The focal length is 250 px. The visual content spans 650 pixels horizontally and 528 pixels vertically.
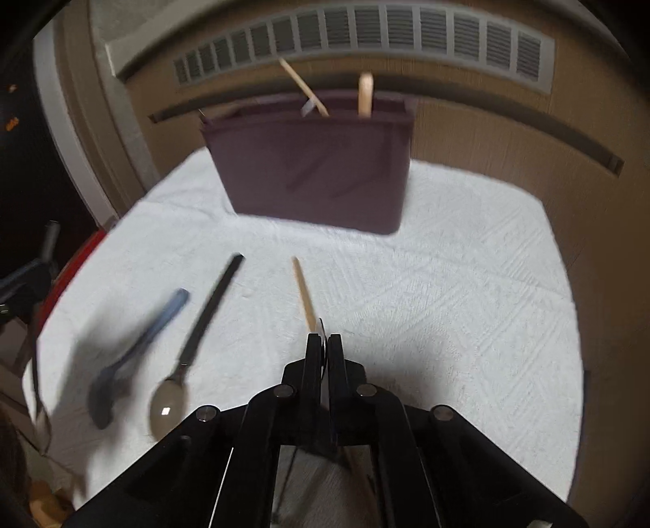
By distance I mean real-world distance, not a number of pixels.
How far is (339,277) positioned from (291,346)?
0.064m

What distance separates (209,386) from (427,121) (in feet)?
1.150

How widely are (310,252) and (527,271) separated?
0.197 m

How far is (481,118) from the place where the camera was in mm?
210

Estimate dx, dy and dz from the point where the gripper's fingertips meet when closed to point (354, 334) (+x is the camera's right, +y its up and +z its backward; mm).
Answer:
(19, -2, -30)

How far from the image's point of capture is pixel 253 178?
210 millimetres

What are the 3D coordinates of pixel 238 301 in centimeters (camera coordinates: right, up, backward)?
(-6.5, -2.0, -18.4)

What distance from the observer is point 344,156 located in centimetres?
16.5

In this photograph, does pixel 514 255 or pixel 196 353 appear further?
pixel 514 255

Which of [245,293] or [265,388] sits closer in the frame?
[265,388]

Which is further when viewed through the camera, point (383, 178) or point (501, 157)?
point (501, 157)

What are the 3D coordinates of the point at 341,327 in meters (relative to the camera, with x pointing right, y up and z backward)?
(0.012, -0.034, -0.163)

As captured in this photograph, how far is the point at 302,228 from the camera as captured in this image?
0.228 meters

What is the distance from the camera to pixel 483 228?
0.207 meters

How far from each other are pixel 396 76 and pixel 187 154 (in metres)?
0.457

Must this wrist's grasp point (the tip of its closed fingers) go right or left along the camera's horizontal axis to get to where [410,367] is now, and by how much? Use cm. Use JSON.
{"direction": "right", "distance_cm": 5.2}

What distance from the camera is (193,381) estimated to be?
0.475 ft

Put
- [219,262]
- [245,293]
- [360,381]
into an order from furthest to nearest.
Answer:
1. [219,262]
2. [245,293]
3. [360,381]

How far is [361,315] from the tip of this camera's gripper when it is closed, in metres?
0.046

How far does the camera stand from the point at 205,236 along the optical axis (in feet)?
0.782

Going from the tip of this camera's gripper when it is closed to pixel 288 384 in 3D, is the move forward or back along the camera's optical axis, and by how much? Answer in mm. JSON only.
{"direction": "back", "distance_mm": 41}

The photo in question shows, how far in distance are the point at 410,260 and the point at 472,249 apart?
62 mm

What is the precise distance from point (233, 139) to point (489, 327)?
24.9cm

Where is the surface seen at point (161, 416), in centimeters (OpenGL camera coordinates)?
(-11.3, -9.8, -12.7)

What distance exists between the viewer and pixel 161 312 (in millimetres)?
180

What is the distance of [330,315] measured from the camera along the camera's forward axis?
169 millimetres

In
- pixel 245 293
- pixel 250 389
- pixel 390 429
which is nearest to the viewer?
pixel 390 429
